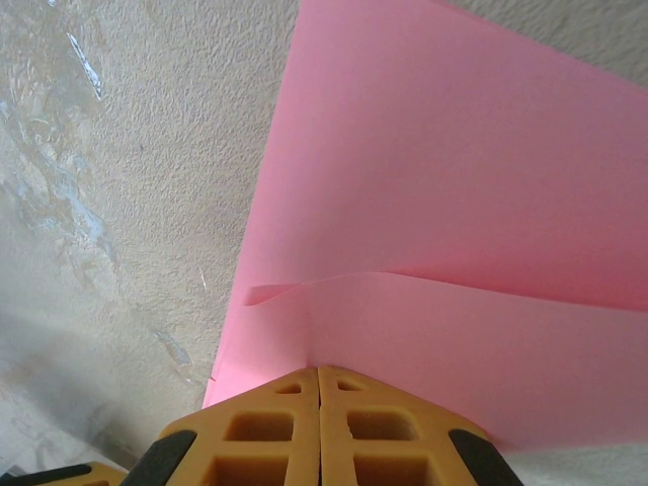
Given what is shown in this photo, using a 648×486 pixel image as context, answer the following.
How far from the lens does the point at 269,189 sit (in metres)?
0.072

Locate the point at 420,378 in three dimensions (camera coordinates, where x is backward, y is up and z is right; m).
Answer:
(-0.075, -0.026, 0.019)

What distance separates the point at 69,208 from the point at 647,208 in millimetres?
123

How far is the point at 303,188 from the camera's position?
68 millimetres

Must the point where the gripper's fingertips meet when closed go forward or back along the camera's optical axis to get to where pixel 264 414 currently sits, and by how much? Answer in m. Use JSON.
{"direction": "back", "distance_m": 0.022}

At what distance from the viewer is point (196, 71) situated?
67mm

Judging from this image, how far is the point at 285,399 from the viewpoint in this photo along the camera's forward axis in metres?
0.074

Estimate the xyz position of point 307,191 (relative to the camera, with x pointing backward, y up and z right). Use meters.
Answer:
(-0.068, 0.008, -0.002)

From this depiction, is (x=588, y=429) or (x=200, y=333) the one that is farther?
(x=200, y=333)

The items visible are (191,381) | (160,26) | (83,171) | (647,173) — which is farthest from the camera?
(191,381)

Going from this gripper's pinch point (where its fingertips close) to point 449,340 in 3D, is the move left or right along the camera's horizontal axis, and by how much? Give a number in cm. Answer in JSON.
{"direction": "right", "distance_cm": 2.1}

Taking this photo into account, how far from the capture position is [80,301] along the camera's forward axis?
0.435ft

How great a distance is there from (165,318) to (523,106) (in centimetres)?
10.2

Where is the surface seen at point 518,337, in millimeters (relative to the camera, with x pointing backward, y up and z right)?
(-62, -15, 31)

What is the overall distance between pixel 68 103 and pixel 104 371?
10.9 cm

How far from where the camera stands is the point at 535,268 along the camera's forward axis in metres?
0.057

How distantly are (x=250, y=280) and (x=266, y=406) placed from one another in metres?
0.026

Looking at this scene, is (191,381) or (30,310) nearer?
(191,381)

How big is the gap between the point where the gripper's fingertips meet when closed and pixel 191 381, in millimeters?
52

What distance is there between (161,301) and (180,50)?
0.221 feet

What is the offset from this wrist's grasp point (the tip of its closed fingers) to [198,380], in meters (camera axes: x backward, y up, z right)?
(-0.027, -0.009, -0.038)

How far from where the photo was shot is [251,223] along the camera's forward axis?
0.258ft

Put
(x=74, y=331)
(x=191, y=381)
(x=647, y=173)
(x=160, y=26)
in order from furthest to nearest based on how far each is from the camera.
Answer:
(x=74, y=331) → (x=191, y=381) → (x=160, y=26) → (x=647, y=173)

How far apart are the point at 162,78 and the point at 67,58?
25 mm

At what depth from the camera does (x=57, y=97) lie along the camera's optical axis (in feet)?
0.286

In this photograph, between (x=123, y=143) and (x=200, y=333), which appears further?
(x=200, y=333)

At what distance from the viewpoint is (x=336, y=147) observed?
0.203 ft
